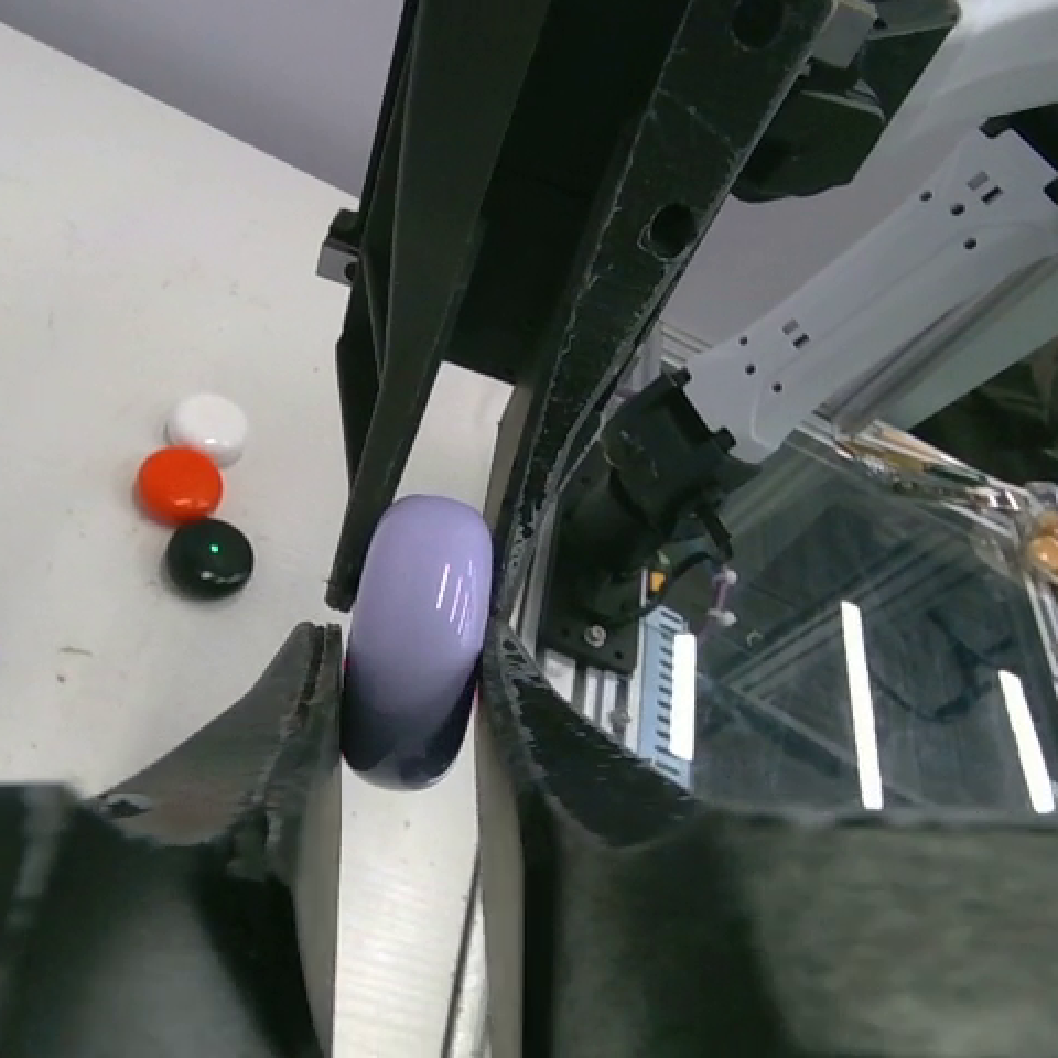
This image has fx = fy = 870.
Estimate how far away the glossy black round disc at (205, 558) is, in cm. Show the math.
True size ≈ 4.6 cm
Opposite edges: (166, 558), (252, 558)
Size in the image = 252 - 166 = 86 px
Depth = focal length · true size / size in the image = 870 · 4.6 / 86 = 46.5 cm
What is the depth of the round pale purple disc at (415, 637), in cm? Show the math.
True size ≈ 4.4 cm
Opposite edges: (387, 786), (442, 498)
Size in the image = √((442 - 387)² + (786 - 498)²) = 293 px
Depth = focal length · true size / size in the image = 870 · 4.4 / 293 = 13.1 cm
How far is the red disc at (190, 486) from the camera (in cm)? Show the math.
True size ≈ 4.7 cm
Opposite edges: (137, 486), (221, 486)
Size in the image = 221 - 137 = 84 px
Depth = focal length · true size / size in the image = 870 · 4.7 / 84 = 48.7 cm
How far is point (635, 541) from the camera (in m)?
0.563
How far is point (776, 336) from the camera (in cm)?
47.2
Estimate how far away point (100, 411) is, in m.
0.523
